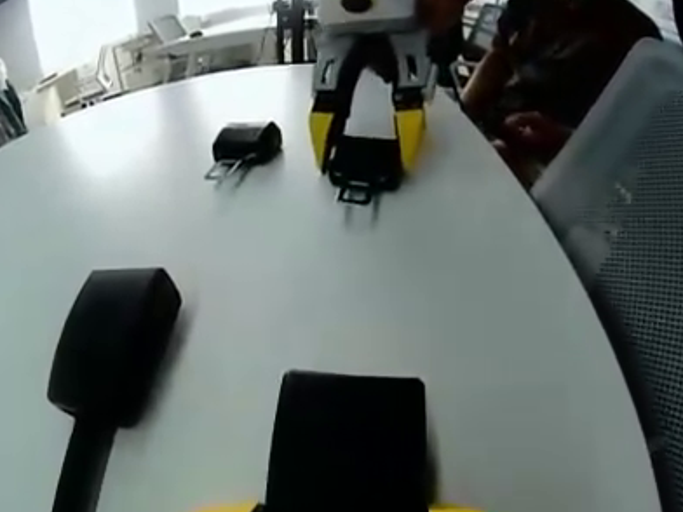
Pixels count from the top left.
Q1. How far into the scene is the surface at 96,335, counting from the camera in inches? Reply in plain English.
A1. Close to 5.2 inches.

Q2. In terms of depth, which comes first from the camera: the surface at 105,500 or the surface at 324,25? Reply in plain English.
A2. It looks like the surface at 105,500 is nearer.

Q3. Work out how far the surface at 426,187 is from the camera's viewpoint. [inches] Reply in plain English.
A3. Its depth is about 10.5 inches.

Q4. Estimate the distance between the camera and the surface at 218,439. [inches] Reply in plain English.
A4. I'd estimate 5.0 inches.

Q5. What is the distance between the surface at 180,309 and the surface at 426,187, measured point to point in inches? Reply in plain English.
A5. ~7.3 inches

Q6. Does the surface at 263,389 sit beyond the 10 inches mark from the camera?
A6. no

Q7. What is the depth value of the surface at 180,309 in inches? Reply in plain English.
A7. Maybe 7.1 inches.

